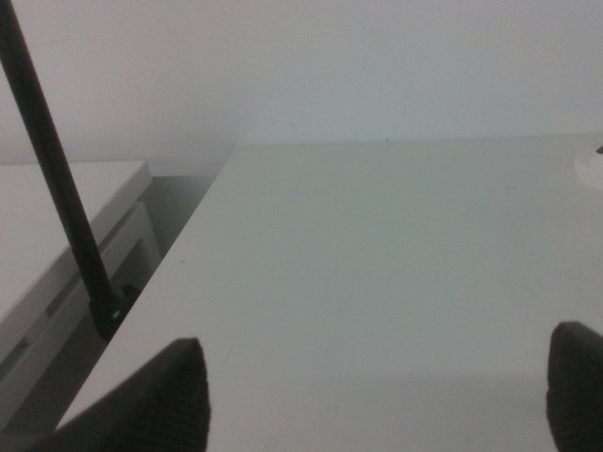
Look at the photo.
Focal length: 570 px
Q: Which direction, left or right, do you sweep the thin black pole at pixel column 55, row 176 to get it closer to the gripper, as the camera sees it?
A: right
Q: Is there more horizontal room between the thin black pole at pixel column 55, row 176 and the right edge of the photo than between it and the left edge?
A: yes
